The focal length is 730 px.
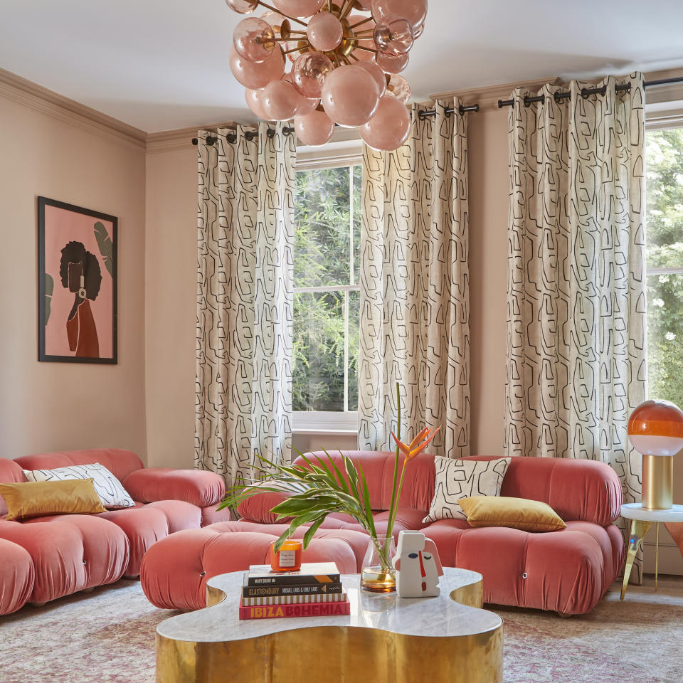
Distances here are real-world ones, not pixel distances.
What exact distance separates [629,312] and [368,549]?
2.75m

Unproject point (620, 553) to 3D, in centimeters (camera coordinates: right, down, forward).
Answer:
(155, 118, 405)

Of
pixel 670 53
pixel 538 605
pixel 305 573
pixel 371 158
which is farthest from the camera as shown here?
pixel 371 158

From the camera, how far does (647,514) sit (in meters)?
3.56

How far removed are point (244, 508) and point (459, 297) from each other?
188cm

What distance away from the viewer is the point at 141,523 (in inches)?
162

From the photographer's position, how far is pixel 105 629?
334 cm

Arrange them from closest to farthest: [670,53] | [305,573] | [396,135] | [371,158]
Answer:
[305,573] → [396,135] → [670,53] → [371,158]

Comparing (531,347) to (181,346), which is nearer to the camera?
(531,347)

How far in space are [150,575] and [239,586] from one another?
1122mm

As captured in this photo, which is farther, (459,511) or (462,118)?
(462,118)

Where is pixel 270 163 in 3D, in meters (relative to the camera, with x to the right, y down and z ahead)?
(-0.52, -1.29, 5.33)

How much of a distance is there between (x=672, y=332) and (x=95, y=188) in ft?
13.4

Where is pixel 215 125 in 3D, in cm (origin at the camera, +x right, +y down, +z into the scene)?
(-95, -164, 555)

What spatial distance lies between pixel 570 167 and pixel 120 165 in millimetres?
3301

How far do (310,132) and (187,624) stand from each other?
1910 mm

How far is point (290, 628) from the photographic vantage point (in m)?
2.06

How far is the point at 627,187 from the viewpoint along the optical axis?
4.43m

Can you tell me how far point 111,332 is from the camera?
5438mm

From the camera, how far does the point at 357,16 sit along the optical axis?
273 cm

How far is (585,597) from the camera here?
3.40 meters

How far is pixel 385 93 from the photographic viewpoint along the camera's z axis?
2934mm

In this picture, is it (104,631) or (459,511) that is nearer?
(104,631)
